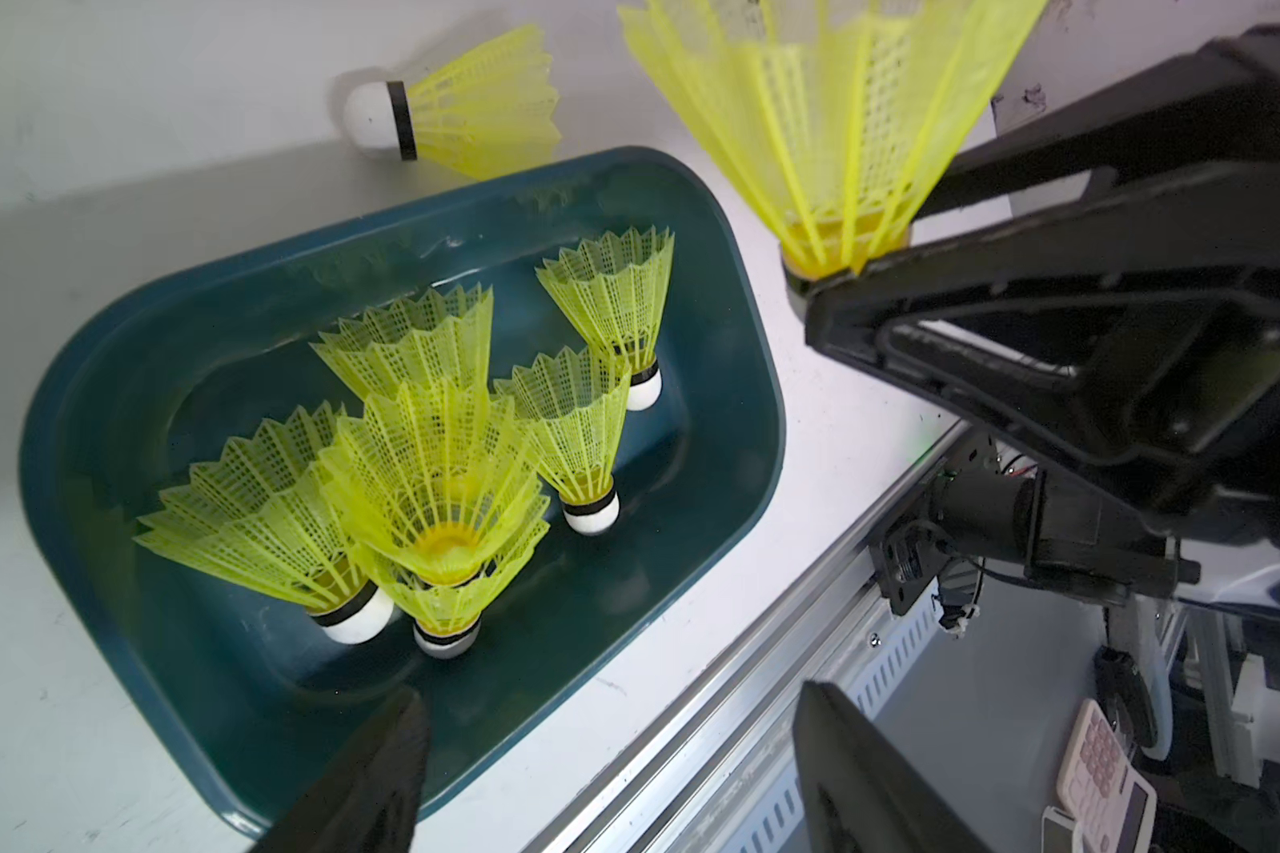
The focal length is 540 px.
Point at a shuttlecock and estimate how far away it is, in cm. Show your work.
Position in the image: (466, 118)
Edge pixels: (379, 151), (552, 88)
Span in the image = sqrt((552 - 379)^2 + (151 - 88)^2) = 184 px
Actual span ≈ 7.2 cm
Depth = focal length * actual span / span in the image = 540 * 7.2 / 184 = 21.1 cm
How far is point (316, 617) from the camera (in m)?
0.19
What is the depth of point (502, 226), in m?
0.21
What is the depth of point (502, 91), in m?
0.21
